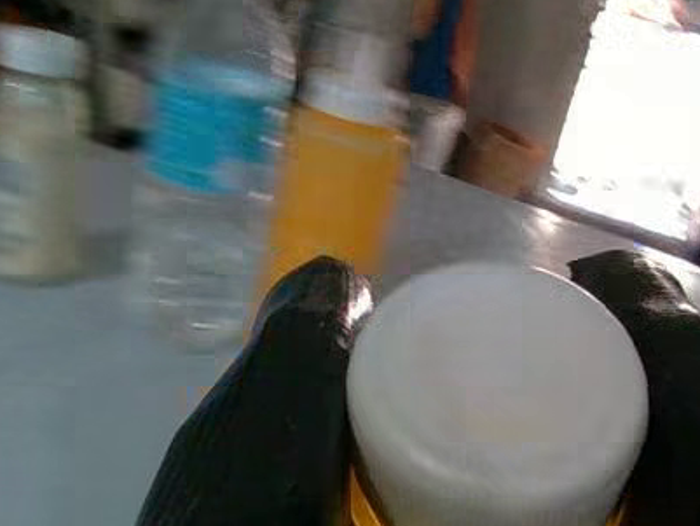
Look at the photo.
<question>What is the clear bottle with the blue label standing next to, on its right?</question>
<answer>An orange-yellow container</answer>
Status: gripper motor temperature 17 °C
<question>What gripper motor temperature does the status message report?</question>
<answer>17 °C</answer>
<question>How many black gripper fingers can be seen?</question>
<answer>There are two black gripper fingers.</answer>
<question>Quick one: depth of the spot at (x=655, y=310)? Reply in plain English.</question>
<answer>7.2 cm or so.</answer>
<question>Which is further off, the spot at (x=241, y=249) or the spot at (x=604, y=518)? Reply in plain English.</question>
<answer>I think the spot at (x=241, y=249).</answer>
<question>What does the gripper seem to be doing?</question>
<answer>Gripping a white-capped container</answer>
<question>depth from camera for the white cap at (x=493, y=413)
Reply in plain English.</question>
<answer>It's roughly 6.2 cm from the lens.</answer>
